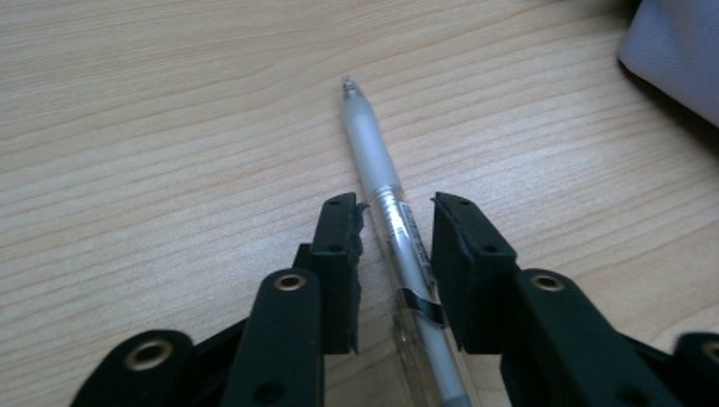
What's the range from the camera to the surface at (55, 124)? Somewhere near 14 cm.
The surface at (185, 267) vs the surface at (302, 119), which is nearer the lens? The surface at (185, 267), it seems.
If I'm looking through this camera, how far away is the surface at (667, 285)? Its depth is about 11 cm.
The surface at (146, 155): less than 26 cm from camera? Answer yes or no. Yes.
Less than 16 cm between the lens and the surface at (258, 282)? Answer yes or no. Yes.
Distance of the surface at (105, 131) relative to the surface at (302, 119)? About 7 cm apart.
The surface at (146, 155) and the surface at (667, 285): distance? About 17 cm.
Tell me how far into the scene the surface at (105, 131) sits, measured from the camera. Its depth is about 14 cm.
